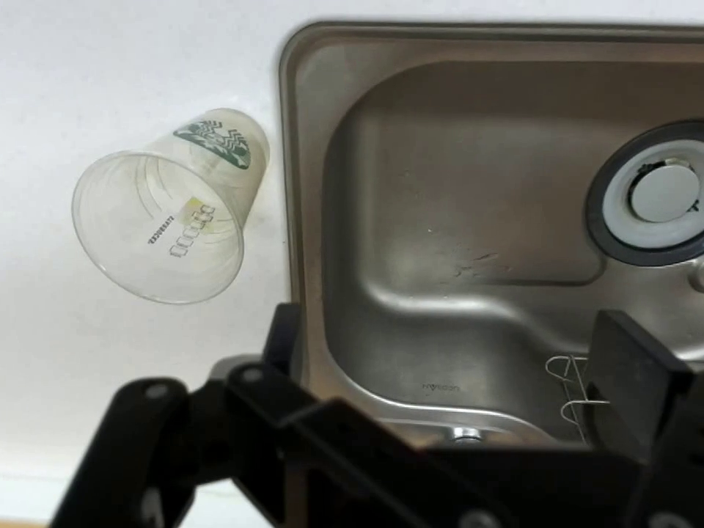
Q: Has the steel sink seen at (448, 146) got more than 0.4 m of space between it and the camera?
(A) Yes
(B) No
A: A
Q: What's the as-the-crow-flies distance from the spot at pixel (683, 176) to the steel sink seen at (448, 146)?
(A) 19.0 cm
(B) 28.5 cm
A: B
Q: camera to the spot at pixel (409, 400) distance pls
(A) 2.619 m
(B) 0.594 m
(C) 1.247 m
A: B
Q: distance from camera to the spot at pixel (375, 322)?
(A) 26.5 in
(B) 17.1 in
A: A
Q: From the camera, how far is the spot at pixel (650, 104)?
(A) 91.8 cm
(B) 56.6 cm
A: B
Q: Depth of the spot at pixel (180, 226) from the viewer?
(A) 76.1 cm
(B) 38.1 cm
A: B
